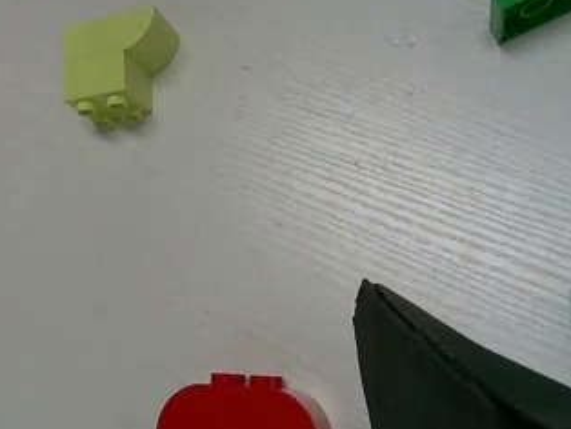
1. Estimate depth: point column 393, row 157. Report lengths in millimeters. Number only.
310
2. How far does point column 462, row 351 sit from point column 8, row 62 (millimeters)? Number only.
330
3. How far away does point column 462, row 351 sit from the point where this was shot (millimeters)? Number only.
110
